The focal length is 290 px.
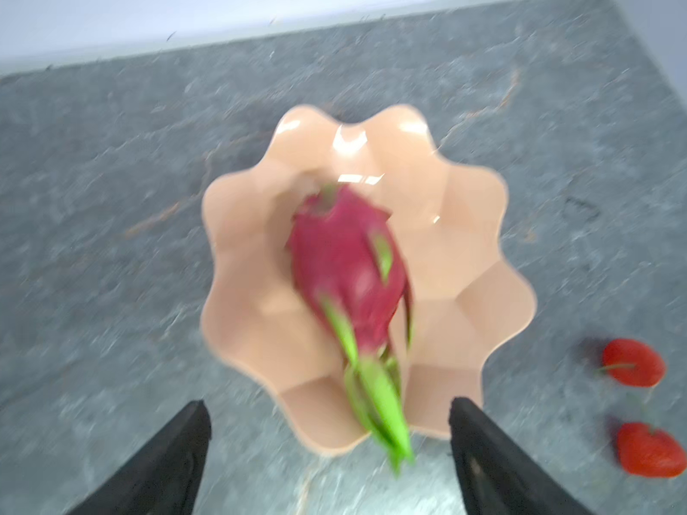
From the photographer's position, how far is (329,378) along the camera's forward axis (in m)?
0.225

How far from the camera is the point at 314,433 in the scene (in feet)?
0.599

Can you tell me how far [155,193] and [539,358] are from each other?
399 millimetres

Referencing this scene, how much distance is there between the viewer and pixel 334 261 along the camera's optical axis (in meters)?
0.197

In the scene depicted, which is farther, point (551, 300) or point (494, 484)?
point (551, 300)

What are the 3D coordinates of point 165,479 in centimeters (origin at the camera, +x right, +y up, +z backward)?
(-4.5, -5.2, -7.0)

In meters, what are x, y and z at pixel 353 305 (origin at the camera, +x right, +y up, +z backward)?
(0.006, -0.029, -0.193)

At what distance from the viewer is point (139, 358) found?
232 millimetres

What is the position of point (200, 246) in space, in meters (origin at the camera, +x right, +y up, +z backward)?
(-0.135, 0.009, -0.263)

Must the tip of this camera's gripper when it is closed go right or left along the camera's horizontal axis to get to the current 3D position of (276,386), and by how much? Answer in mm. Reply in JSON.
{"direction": "left", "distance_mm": 39}

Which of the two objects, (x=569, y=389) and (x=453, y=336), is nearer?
(x=453, y=336)

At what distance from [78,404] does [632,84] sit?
28.03 inches

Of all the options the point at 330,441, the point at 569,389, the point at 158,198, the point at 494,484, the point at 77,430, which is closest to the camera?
the point at 494,484

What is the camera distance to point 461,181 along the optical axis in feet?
0.865

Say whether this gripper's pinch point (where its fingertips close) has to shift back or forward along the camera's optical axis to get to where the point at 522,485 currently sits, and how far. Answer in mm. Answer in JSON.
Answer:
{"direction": "back", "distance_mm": 29}

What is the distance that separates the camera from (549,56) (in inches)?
16.02

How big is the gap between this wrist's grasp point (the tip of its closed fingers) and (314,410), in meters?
0.113

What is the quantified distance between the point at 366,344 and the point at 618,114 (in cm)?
45.3

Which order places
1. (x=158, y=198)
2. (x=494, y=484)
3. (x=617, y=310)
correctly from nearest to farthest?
(x=494, y=484)
(x=158, y=198)
(x=617, y=310)

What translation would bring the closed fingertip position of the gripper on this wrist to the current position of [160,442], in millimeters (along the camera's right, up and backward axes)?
(-38, 6, 24)

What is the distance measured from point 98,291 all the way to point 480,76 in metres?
0.476

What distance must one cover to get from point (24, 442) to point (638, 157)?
67.8 centimetres

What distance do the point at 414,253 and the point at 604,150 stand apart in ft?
0.959

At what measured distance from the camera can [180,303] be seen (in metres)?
0.248

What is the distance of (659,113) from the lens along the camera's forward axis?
0.412 m

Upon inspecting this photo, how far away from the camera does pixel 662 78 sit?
0.431 m
